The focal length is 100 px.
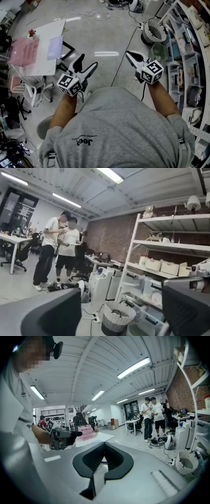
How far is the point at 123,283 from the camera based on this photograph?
165.4 cm

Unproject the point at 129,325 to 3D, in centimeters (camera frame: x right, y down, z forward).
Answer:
(27.3, 92.8, 109.7)

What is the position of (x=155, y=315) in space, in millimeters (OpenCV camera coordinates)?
(640, 889, 1136)

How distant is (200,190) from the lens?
1.160m

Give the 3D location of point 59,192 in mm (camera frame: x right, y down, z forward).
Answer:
(-1903, -2286, 3485)

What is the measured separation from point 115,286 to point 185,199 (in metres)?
2.495

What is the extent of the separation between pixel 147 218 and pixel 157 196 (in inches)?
47.68

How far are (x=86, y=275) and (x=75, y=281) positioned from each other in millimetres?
486

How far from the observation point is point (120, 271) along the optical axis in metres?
2.346

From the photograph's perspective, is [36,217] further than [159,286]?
Yes

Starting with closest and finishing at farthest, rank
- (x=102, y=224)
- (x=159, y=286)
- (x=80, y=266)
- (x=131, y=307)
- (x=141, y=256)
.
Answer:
(x=159, y=286) < (x=131, y=307) < (x=141, y=256) < (x=80, y=266) < (x=102, y=224)

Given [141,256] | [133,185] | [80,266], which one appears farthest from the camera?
[80,266]

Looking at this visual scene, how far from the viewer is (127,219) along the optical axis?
308.4 centimetres

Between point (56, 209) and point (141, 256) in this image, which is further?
point (56, 209)

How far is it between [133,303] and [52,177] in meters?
4.167

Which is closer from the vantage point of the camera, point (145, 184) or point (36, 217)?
point (145, 184)

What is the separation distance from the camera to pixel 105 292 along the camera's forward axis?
85.98 inches

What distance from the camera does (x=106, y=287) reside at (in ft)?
7.123

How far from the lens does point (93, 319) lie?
150.3 cm

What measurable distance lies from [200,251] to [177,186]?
1.609m

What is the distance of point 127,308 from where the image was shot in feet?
4.605

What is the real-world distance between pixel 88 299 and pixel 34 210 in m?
5.018

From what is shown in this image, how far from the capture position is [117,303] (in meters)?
1.478
